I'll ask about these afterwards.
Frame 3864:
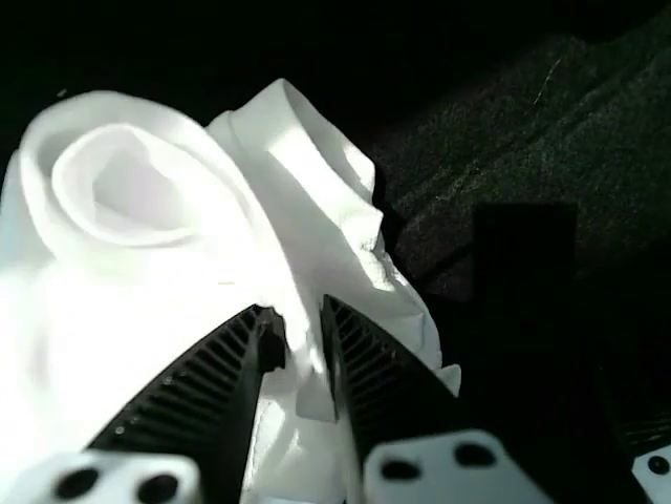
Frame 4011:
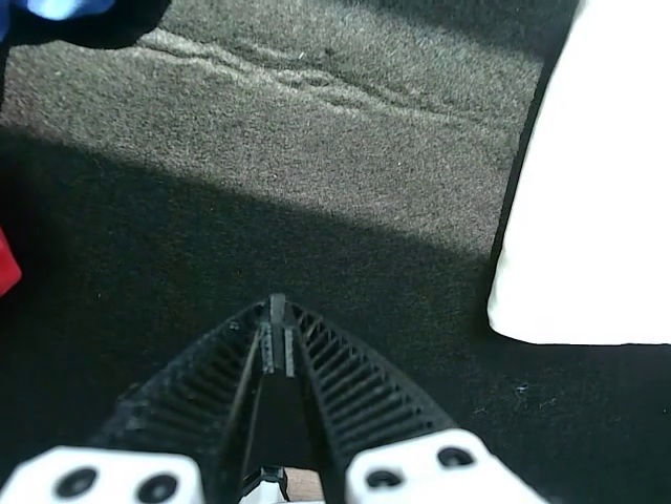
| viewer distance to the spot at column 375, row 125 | 20 cm |
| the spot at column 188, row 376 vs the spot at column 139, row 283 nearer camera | The spot at column 188, row 376 |
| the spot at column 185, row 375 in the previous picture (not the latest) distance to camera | 10 cm |
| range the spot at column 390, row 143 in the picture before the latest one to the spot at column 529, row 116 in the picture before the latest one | 5 cm |
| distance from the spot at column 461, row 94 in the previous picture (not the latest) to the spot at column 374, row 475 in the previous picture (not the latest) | 12 cm |
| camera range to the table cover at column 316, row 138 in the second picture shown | 20 cm |
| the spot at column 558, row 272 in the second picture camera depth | 22 cm |
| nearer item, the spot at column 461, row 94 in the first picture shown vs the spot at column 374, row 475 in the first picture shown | The spot at column 374, row 475 in the first picture shown |
